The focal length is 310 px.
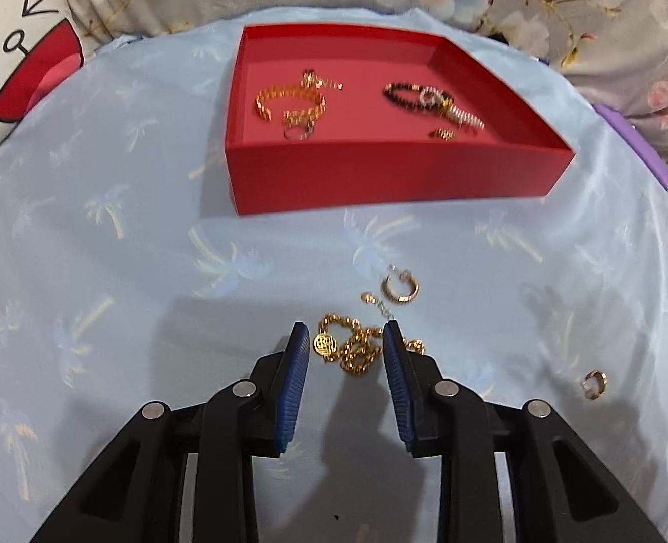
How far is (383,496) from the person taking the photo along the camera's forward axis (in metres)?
0.10

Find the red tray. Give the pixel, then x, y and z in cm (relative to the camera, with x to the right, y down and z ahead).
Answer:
(395, 178), at (3.4, -5.1, 16.4)

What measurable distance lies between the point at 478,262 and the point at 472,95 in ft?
0.71

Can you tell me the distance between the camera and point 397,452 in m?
0.11

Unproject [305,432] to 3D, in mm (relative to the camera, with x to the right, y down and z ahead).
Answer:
(-12, 64, 112)

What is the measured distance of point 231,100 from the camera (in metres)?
0.16

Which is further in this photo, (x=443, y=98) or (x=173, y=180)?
(x=443, y=98)

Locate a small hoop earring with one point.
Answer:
[400,286]

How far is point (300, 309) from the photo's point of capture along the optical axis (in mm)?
141

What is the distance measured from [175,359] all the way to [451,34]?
0.52 m

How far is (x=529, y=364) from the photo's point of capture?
0.13 m

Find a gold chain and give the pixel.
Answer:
(352, 350)

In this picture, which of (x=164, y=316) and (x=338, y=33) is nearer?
(x=164, y=316)

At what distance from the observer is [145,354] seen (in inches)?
4.70

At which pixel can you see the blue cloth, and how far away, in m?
(92, 274), 0.135 m

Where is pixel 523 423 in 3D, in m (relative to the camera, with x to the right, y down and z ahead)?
(0.048, 0.040, 0.063)

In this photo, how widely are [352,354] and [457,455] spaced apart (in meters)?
0.08

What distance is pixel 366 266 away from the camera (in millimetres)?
157

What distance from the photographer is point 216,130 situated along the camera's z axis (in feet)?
0.69

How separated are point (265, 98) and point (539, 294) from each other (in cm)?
25.8

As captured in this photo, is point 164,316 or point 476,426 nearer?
point 476,426
